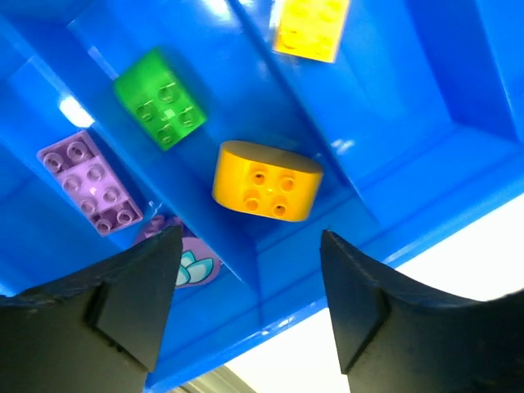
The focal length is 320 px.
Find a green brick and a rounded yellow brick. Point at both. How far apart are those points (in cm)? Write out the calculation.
Green brick: pixel (161, 98), depth ~ 17.2 cm
Rounded yellow brick: pixel (268, 182), depth ~ 17.7 cm
Gap in the image plane ~ 7.3 cm
Depth gap = 17.7 - 17.2 = 0.5 cm
Distance = sqrt(gap in the image plane**2 + depth gap**2) = sqrt(7.3**2 + 0.5**2) = 7.3 cm
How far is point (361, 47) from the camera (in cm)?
18.8
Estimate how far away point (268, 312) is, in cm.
17.6
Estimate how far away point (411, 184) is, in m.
0.186
